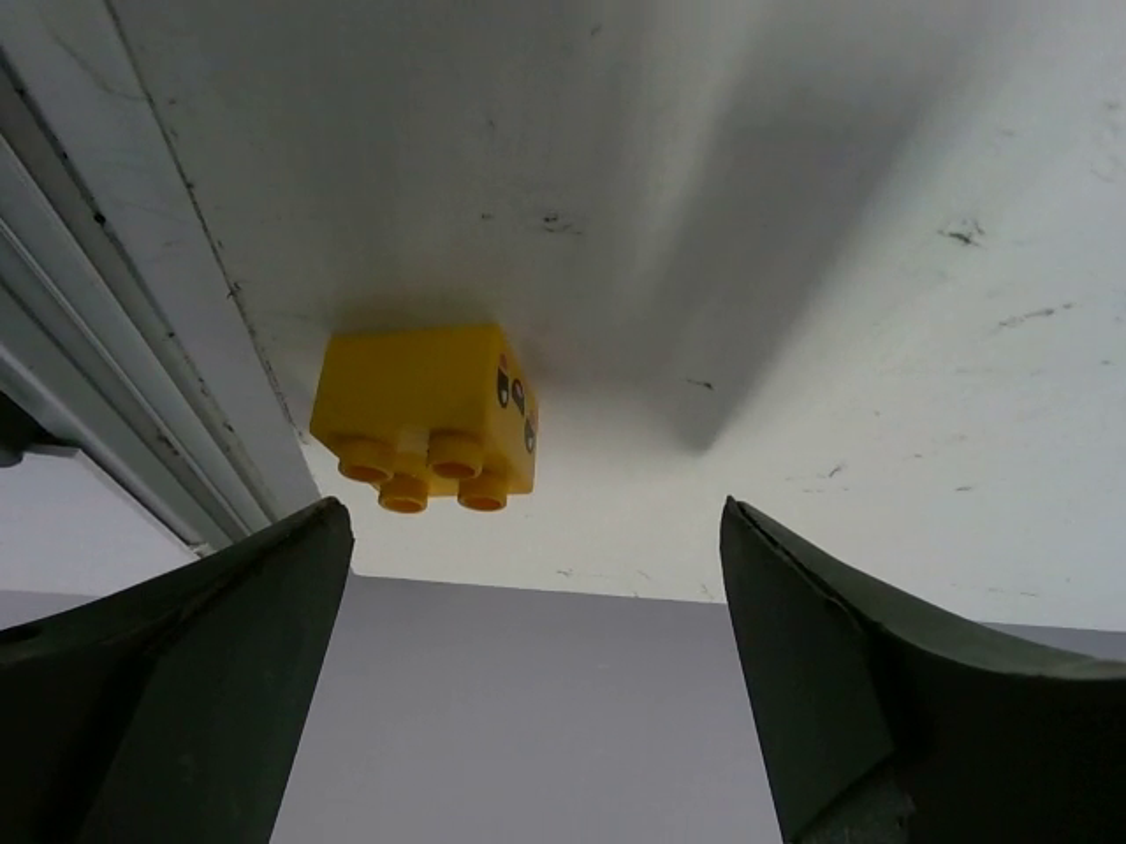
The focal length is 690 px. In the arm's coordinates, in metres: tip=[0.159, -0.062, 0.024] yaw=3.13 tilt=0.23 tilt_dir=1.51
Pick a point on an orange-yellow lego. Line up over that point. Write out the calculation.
Orange-yellow lego: at (424, 414)
Where the gripper would land: (537, 436)
Gap right in the picture ≈ -0.016 m
Gap up in the picture ≈ 0.043 m
Picture right, in the arm's axes = (cos(yaw), sin(yaw)) = (cos(3.13), sin(3.13)) = (-1.000, 0.012)
Picture up, in the arm's axes = (-sin(yaw), cos(yaw)) = (-0.012, -1.000)
Move = gap right × picture right + gap up × picture up = -0.016 × (-1.000, 0.012) + 0.043 × (-0.012, -1.000) = (0.015, -0.043) m
New position = tip + move = (0.159, -0.062) + (0.015, -0.043) = (0.174, -0.105) m
Distance to move = √(0.015² + (-0.043)²) = 0.046 m
Lined up before the move (within 0.02 m)? 0.046 ≥ 0.02, so no
